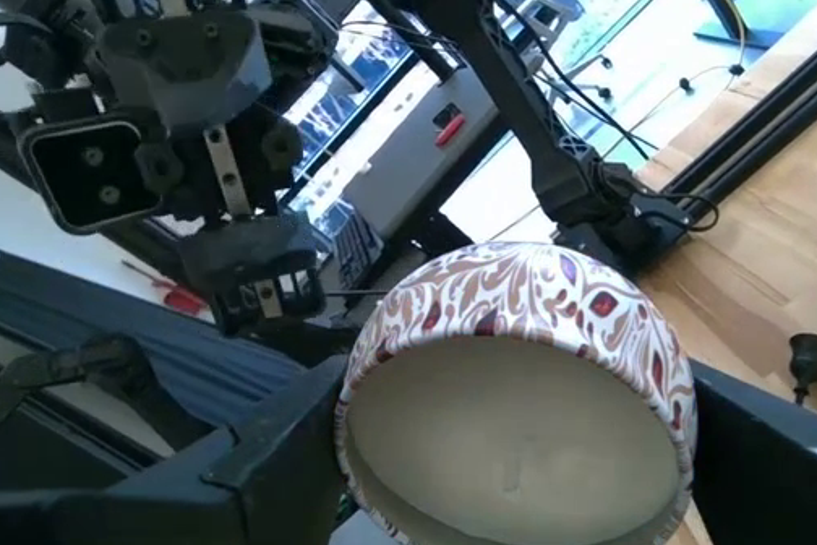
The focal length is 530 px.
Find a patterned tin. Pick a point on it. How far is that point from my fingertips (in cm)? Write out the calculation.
Where the fingertips would meet: pixel (520, 377), depth: about 10.9 cm
Patterned tin: pixel (516, 432), depth: about 9.7 cm
Forward = object depth - fingertip depth = 9.7 - 10.9 = -1.2 cm
Right of the fingertips: about -0.2 cm
Down from the fingertips: about 0.8 cm
Straight-line distance = sqrt(forward^2 + right^2 + down^2) = sqrt((-1.2)^2 + (-0.2)^2 + 0.8^2) = 1.5 cm
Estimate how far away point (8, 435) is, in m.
2.23
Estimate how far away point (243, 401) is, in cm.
289.2
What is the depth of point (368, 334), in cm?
9.0
